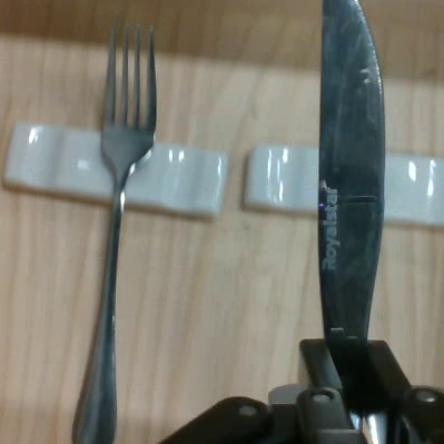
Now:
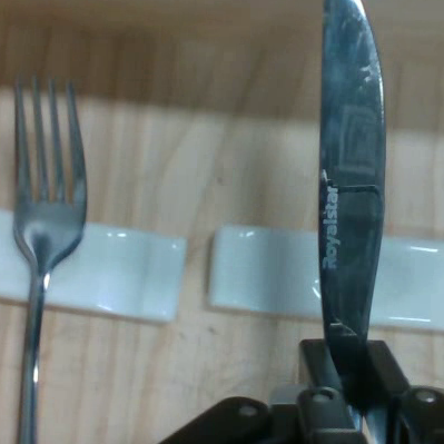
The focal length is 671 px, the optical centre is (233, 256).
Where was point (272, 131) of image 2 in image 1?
[292, 78]
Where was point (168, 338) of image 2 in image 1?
[213, 231]
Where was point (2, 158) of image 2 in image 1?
[90, 96]
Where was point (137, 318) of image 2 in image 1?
[191, 215]
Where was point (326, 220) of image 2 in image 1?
moved
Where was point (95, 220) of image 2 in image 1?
[160, 140]
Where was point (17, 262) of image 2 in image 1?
[102, 169]
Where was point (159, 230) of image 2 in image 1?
[208, 150]
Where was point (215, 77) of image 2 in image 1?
[250, 38]
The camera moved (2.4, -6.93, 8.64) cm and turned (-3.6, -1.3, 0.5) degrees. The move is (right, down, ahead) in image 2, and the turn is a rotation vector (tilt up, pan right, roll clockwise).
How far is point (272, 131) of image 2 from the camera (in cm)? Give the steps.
Match in image 1: (292, 78)
Lens distortion: small
With the camera's turn undone = (292, 78) rotated by (3.6, 1.3, -0.5) degrees = (307, 31)
Parallax in y = 31 - 131 = -100 px
Pixels from centre = 31 - 256 = -225 px
Depth = (focal length · move down - pixels from centre · move ahead) / parallax = (671 · (-6.93) - (-225) · 8.64) / (-100) = (-4650.03 - (-1944)) / (-100) = -2706.03 / (-100) = 27.1 cm
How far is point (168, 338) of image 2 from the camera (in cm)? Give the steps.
Match in image 1: (213, 231)
Lens distortion: small
With the camera's turn undone = (213, 231) rotated by (3.6, 1.3, -0.5) degrees = (228, 189)
Parallax in y = 189 - 338 = -149 px
Pixels from centre = 189 - 256 = -67 px
Depth = (focal length · move down - pixels from centre · move ahead) / parallax = (671 · (-6.93) - (-67) · 8.64) / (-149) = (-4650.03 - (-578.88)) / (-149) = -4071.15 / (-149) = 27.3 cm
